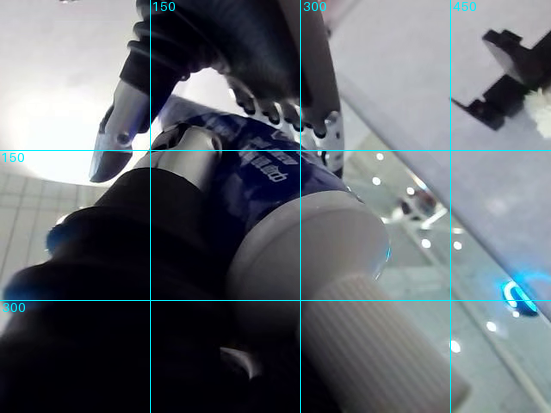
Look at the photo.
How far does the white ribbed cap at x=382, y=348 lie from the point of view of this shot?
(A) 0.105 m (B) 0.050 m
B
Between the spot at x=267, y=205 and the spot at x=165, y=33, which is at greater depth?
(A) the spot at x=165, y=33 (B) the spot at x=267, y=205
A
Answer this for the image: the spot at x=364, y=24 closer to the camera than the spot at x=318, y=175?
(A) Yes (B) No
B
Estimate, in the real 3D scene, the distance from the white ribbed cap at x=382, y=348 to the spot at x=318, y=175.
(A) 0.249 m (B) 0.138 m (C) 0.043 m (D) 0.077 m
C
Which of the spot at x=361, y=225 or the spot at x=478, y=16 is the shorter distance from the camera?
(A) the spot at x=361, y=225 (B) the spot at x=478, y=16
A
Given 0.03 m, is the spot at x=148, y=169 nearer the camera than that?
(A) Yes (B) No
B
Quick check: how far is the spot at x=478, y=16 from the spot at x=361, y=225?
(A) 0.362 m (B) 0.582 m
B
